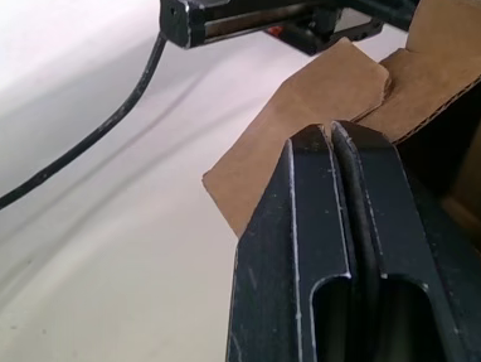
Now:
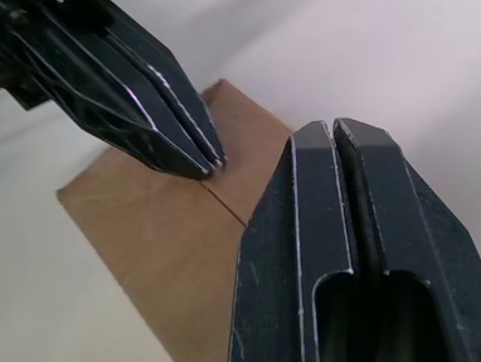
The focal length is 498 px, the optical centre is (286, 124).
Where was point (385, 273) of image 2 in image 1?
on the gripper
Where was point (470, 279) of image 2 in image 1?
on the gripper
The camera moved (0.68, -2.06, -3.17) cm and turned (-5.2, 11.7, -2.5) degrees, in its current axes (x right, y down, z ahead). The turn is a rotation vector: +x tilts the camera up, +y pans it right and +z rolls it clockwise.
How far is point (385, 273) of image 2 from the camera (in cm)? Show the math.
Match in image 1: it moves with the camera, so can't triangulate
Estimated depth ≈ 6.0 cm
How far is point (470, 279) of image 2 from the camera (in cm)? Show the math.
Match in image 1: it moves with the camera, so can't triangulate
Estimated depth ≈ 6.1 cm
